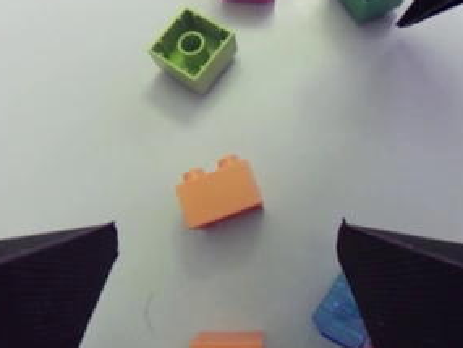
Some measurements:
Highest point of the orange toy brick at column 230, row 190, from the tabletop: 3.1 cm
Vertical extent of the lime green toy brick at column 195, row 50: 2.3 cm
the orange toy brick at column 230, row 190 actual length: 3.1 cm
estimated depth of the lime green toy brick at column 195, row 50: 17.3 cm
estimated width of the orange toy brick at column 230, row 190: 1.9 cm
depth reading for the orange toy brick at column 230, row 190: 14.4 cm
